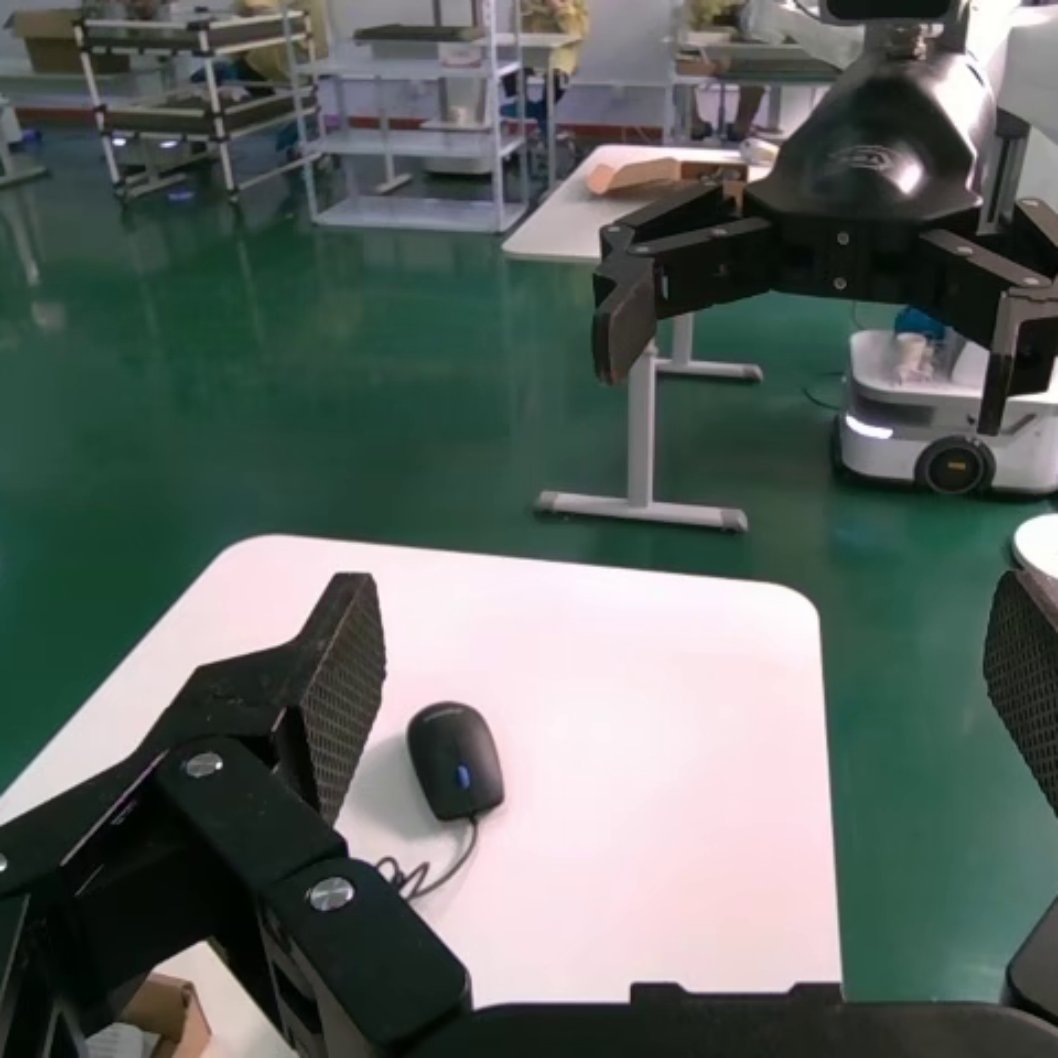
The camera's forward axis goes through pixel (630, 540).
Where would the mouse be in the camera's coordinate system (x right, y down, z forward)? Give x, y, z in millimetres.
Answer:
[-121, 132, 646]
